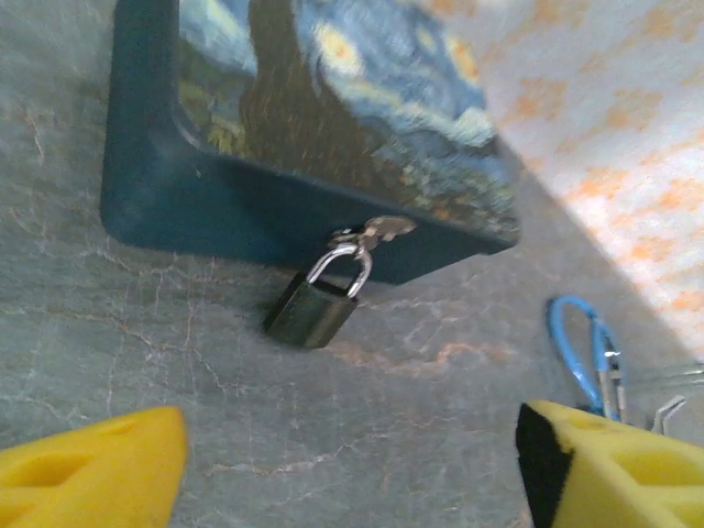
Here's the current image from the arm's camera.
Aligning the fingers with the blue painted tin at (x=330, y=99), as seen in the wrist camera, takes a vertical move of 2.3 inches up.
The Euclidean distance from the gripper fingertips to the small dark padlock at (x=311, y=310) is 3.4 inches.
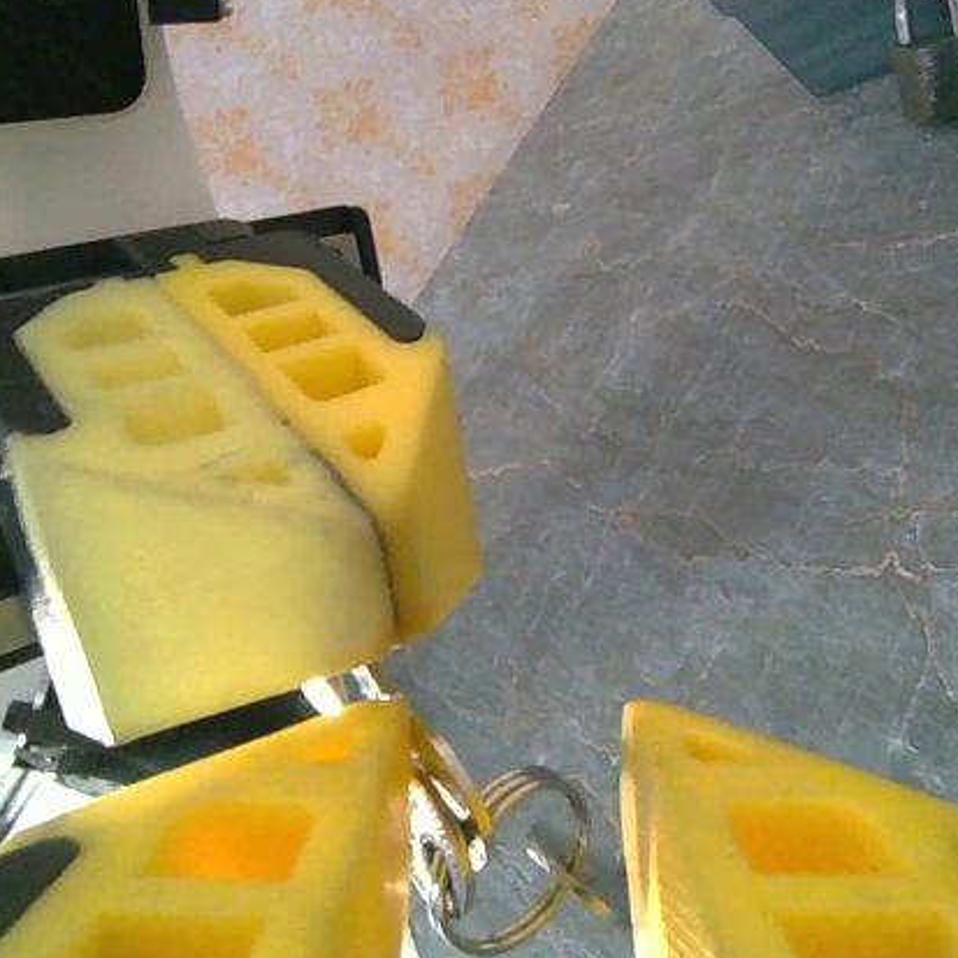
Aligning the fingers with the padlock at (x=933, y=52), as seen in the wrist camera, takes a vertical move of 1.8 inches up.
